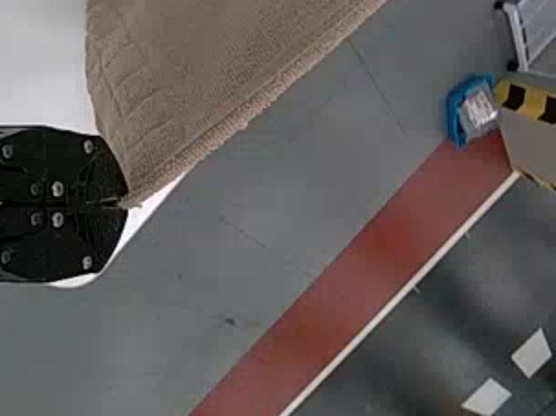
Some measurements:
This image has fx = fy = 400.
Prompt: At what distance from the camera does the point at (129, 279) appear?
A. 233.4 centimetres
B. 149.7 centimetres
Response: B. 149.7 centimetres

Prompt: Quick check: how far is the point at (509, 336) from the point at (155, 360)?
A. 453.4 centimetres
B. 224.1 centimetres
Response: A. 453.4 centimetres

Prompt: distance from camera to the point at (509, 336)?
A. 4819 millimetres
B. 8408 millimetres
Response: A. 4819 millimetres

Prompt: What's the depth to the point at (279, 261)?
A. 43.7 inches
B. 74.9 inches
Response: B. 74.9 inches

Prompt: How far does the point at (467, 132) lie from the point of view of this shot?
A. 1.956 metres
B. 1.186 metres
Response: A. 1.956 metres

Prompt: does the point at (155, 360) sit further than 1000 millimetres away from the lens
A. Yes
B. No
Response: A. Yes

